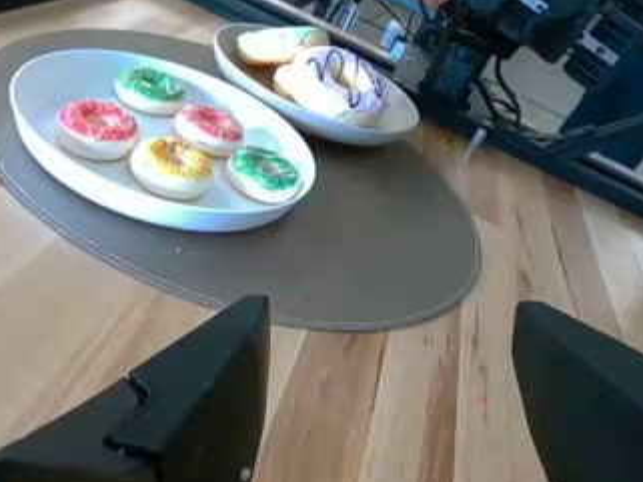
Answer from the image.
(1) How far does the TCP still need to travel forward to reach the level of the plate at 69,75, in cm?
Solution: It's 35.9 centimetres.
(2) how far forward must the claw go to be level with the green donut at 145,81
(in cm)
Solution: That'd be 38.5 centimetres.
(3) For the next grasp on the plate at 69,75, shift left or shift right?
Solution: Left.
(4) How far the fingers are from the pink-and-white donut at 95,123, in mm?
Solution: The fingertips are 345 millimetres from the pink-and-white donut at 95,123.
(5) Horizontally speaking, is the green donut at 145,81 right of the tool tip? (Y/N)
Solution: N
